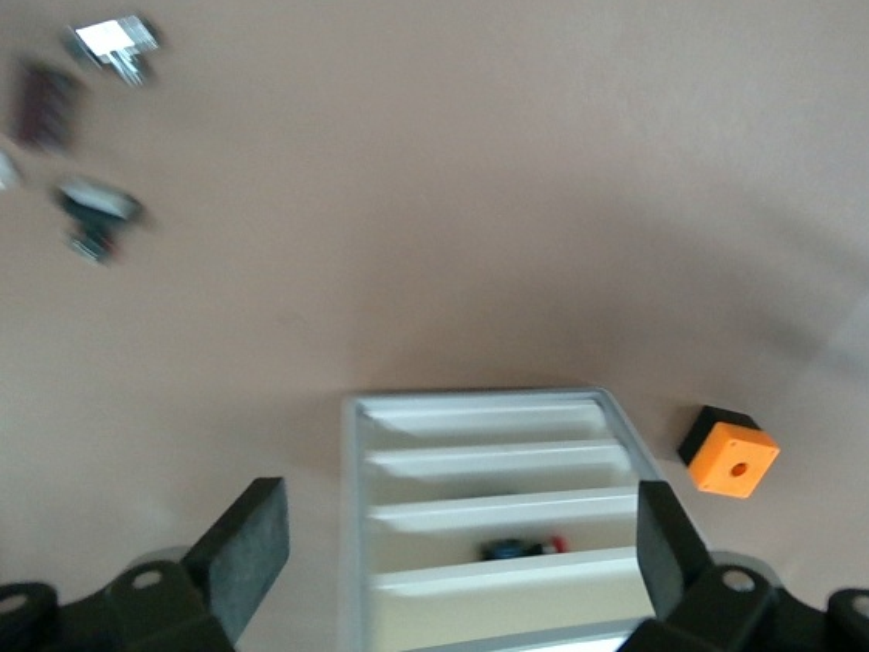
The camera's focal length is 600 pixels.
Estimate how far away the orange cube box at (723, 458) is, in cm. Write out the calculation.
True span ≈ 10.3 cm
Edges: (705, 490), (748, 417)
Apparent span = √((748 - 705)² + (490 - 417)²) = 85 px
Distance from the camera = focal length × true span / apparent span = 600 × 10.3 / 85 = 72.7 cm
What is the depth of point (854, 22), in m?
0.540
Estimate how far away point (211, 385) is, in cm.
59.0
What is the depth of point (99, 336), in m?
0.548
